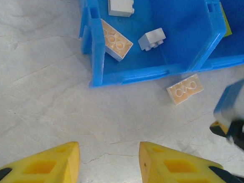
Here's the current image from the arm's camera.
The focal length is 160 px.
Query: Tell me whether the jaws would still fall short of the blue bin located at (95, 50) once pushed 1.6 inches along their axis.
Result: yes
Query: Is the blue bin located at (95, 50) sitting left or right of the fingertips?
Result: left
